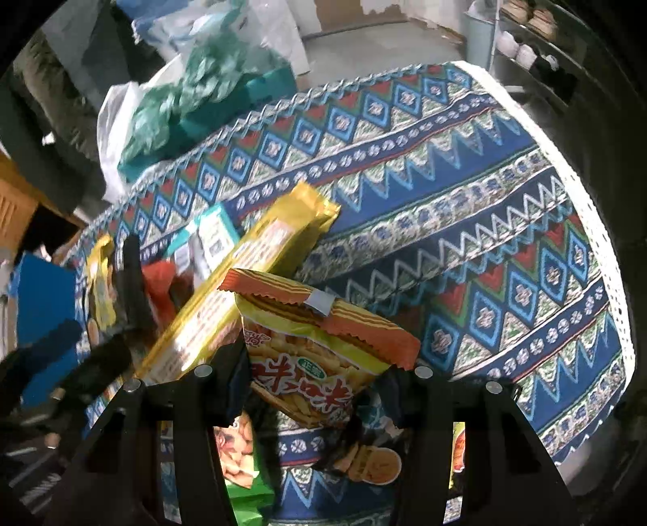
Operator: What depth does the camera see the spot at pixel [286, 160] at?
a: 12 centimetres
b: 22 centimetres
c: 40 centimetres
Robot: b: 22 centimetres
Operator: Is the spot at pixel [450, 376] out past 7 centimetres from the camera?
a: No
b: Yes
Robot: b: Yes
Operator: Where along the depth axis is the spot at pixel [315, 358], counting from the camera?
a: 9 centimetres
b: 13 centimetres
Robot: a: 9 centimetres
